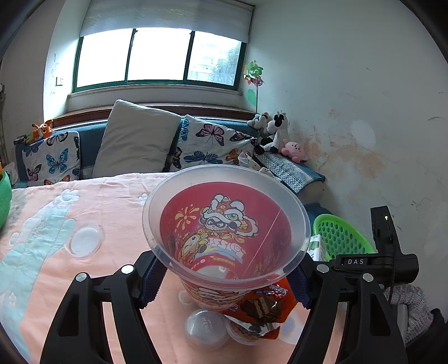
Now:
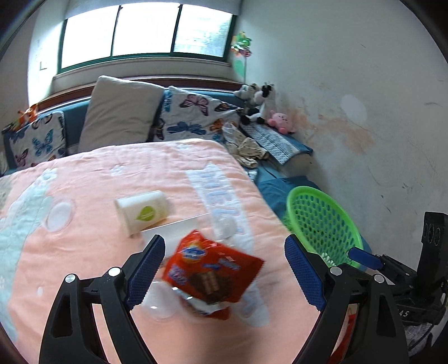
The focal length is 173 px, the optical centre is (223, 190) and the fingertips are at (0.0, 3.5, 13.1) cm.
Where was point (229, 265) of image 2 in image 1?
[277, 290]
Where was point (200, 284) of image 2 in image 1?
[253, 309]
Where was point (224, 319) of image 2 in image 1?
[273, 339]
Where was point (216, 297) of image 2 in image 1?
[266, 320]
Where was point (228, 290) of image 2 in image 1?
[277, 312]
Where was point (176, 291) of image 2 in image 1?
[228, 317]
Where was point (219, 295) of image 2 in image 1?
[269, 318]
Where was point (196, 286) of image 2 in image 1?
[247, 311]
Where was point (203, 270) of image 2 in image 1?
[253, 297]
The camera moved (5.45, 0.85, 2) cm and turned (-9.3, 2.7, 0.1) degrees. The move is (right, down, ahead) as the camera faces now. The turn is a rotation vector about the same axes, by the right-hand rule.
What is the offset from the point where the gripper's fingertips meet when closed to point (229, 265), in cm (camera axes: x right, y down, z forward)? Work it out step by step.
Match in image 1: (277, 290)
Lens distortion: too large to triangulate
Depth by eye ~ 18.8 cm
Right of the camera ~ 0.8 cm
Down from the camera ~ 8.8 cm
Offset = (right, down, depth) - fingertips = (0.8, 8.8, 18.8) - (0.0, 3.5, 13.1) = (0.8, 5.3, 5.7) cm
Between the fingers? no
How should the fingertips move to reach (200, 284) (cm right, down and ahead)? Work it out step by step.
Match in image 1: (253, 309)
Lens distortion: too large to triangulate
Depth by eye ~ 18.3 cm
Right of the camera ~ -2.7 cm
Down from the camera ~ 11.1 cm
Offset = (right, down, depth) - fingertips = (-2.7, 11.1, 18.3) - (0.0, 3.5, 13.1) = (-2.7, 7.6, 5.2) cm
Between the fingers? no
